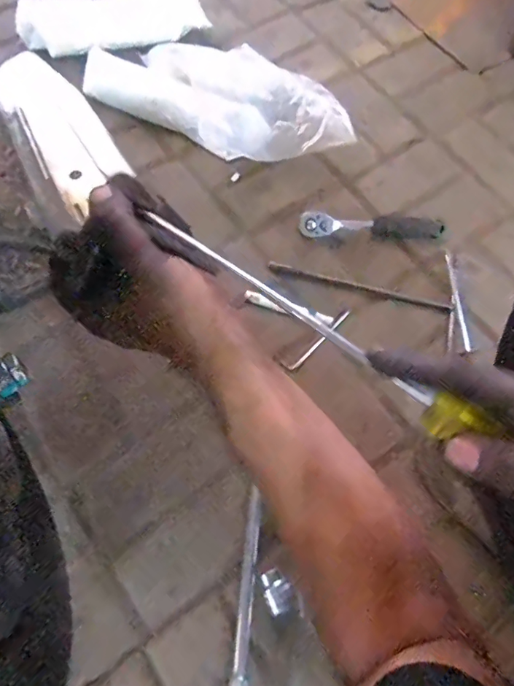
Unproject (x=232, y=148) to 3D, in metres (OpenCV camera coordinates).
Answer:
(-0.042, -0.338, 0.780)

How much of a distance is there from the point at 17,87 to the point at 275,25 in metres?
0.540

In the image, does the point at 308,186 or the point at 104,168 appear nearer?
the point at 104,168

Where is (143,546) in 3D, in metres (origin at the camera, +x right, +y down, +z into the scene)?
(-0.147, 0.264, 0.587)

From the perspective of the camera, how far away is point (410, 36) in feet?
3.104

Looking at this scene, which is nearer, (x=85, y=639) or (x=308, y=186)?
(x=85, y=639)

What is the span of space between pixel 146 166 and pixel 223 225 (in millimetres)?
197

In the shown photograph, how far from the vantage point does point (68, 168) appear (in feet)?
2.295

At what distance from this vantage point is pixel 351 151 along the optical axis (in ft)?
2.642

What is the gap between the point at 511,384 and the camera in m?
0.217

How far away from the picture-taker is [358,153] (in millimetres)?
808

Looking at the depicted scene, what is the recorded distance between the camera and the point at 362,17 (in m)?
0.984

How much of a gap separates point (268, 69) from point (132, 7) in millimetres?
334

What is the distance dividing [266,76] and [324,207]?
26.2cm

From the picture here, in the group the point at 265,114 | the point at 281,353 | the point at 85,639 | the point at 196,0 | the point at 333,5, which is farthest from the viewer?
the point at 333,5

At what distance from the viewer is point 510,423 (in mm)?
212

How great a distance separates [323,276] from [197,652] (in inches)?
21.35

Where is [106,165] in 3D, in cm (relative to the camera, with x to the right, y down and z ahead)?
(-23.9, -28.3, 71.6)

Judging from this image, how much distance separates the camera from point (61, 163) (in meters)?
0.705

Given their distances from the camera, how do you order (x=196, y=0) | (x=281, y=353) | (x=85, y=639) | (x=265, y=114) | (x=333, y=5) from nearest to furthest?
(x=85, y=639), (x=281, y=353), (x=265, y=114), (x=196, y=0), (x=333, y=5)

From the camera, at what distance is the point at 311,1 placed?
102.7 cm

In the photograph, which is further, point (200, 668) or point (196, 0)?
point (196, 0)

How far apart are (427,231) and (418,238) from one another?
0.021 metres
